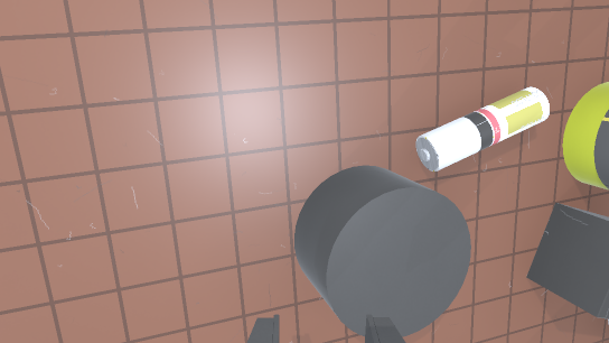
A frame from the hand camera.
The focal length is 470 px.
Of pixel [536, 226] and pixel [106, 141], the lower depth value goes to pixel [106, 141].
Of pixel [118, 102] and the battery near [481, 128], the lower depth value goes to pixel [118, 102].
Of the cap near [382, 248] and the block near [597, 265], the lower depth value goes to the cap.
